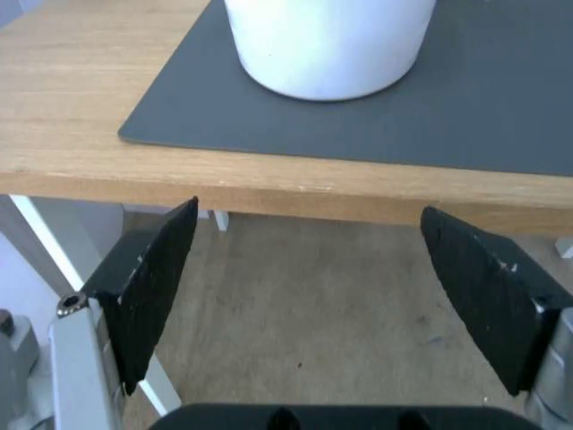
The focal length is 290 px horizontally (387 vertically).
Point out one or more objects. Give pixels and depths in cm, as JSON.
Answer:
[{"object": "bowl", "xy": [328, 49], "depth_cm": 21.8}]

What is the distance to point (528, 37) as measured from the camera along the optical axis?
0.300 metres

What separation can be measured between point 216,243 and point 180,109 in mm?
943

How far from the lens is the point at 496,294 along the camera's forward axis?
0.282ft

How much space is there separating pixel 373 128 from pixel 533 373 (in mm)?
177

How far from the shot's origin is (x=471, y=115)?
0.777ft

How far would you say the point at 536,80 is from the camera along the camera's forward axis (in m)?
0.257

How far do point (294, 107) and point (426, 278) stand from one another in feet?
3.052

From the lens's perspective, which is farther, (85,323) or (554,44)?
(554,44)

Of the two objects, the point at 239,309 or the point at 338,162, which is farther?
the point at 239,309

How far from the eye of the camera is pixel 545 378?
0.243 ft

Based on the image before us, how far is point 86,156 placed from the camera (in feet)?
0.775

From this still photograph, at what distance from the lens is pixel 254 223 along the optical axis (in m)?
1.218

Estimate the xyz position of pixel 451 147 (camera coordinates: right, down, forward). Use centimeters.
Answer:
(12.5, -3.9, 21.7)

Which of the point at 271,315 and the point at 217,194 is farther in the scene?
the point at 271,315

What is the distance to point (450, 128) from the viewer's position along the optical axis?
22.9cm

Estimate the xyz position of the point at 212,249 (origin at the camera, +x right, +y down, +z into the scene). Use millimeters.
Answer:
(-290, 97, 1157)

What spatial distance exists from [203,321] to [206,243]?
10.49 inches
